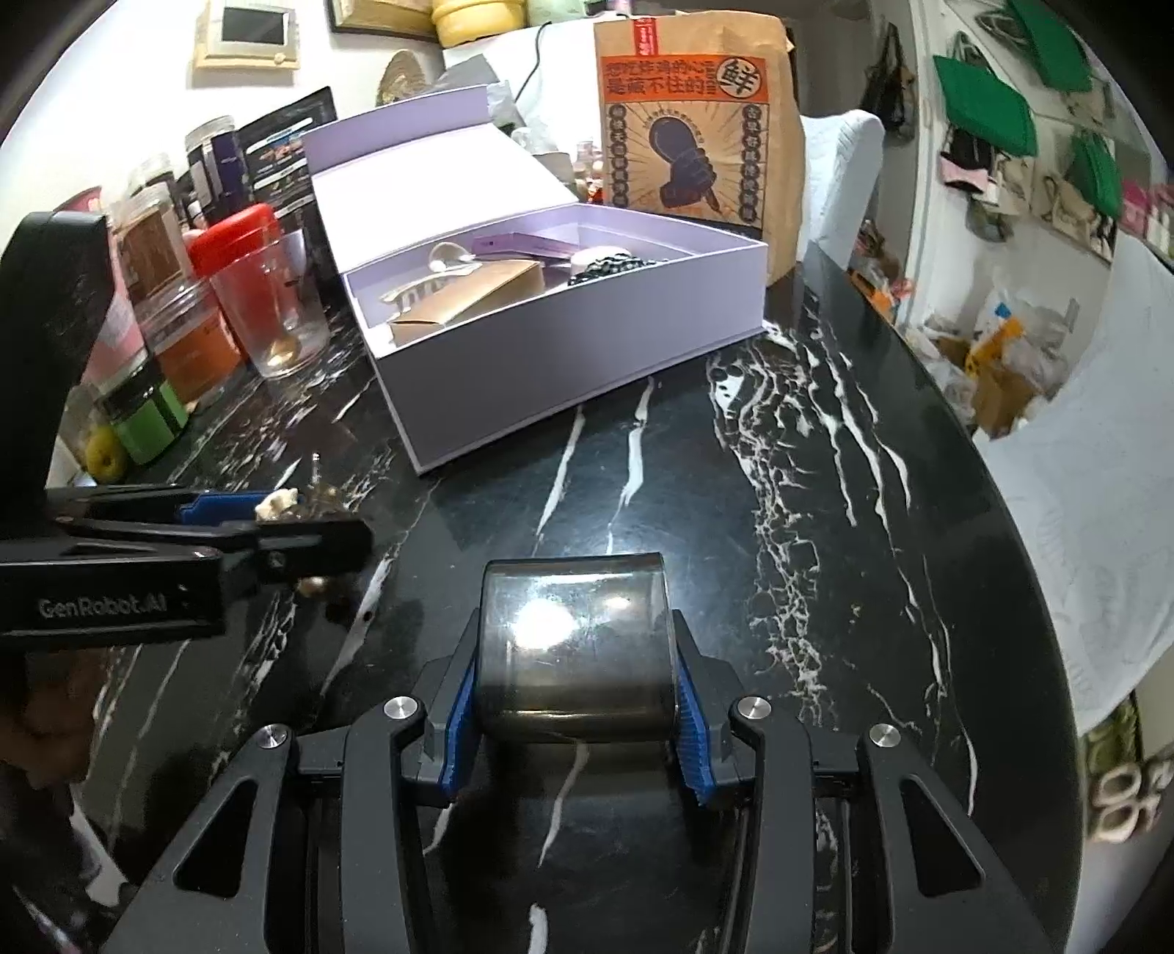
**Question:** Let's figure out how wide the smoky translucent curved block is. I need it in inches. Number only.
**Answer:** 1.7

**Question:** Who's farther from the camera here, the smoky translucent curved block or the brown paper bag?
**Answer:** brown paper bag

